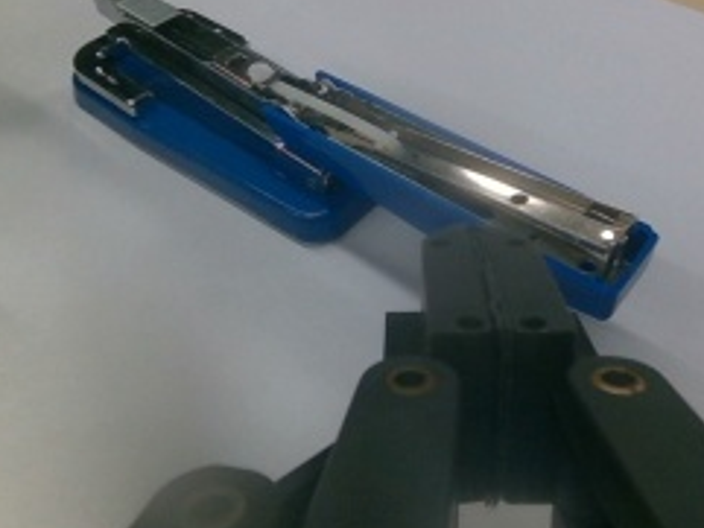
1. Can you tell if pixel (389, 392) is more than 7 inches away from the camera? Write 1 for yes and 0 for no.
0
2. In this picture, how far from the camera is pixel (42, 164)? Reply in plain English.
From the lens, pixel (42, 164) is about 9.0 inches away.
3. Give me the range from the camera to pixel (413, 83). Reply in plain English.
Looking through the camera, pixel (413, 83) is about 9.6 inches away.
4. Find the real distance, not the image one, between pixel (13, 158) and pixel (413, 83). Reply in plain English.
The vector from pixel (13, 158) to pixel (413, 83) has a length of 5.7 inches.
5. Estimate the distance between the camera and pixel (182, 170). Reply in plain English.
Relative to the camera, pixel (182, 170) sits at a depth of 8.7 inches.
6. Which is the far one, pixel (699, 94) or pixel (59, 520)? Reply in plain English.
Checking pixel (699, 94) against pixel (59, 520), the farther from the camera turns out to be pixel (699, 94).
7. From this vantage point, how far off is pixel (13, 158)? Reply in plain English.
Relative to the camera, pixel (13, 158) sits at a depth of 9.1 inches.
